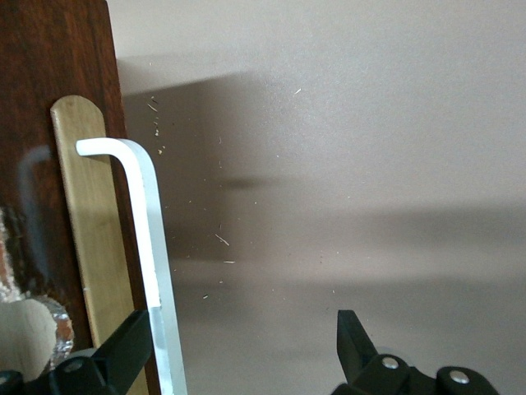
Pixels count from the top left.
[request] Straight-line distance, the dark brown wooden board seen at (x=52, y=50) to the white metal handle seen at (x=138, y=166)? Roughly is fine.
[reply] Around 0.07 m
